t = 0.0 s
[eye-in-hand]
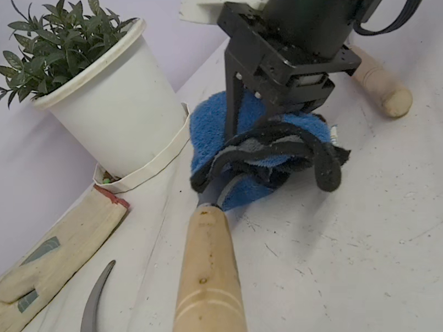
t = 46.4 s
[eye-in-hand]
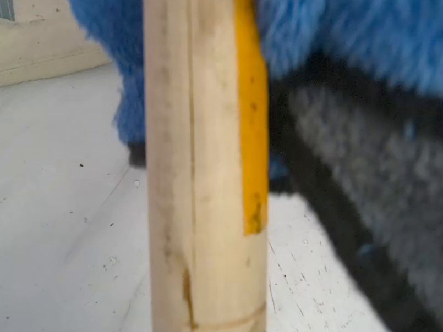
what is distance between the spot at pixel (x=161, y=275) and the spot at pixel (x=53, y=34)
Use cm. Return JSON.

{"result_cm": 29.0}

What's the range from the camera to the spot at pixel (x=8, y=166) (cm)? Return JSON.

{"result_cm": 25.5}

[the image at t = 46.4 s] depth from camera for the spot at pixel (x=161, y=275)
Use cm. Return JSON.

{"result_cm": 6.5}

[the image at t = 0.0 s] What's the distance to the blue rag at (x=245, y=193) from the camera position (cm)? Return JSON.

{"result_cm": 31.3}

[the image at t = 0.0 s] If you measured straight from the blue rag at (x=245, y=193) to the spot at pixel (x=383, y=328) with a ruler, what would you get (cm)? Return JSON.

{"result_cm": 15.0}

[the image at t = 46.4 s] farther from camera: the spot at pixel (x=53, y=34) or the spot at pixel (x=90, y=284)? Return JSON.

{"result": "spot at pixel (x=53, y=34)"}

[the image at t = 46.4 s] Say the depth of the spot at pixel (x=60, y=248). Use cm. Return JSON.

{"result_cm": 23.3}

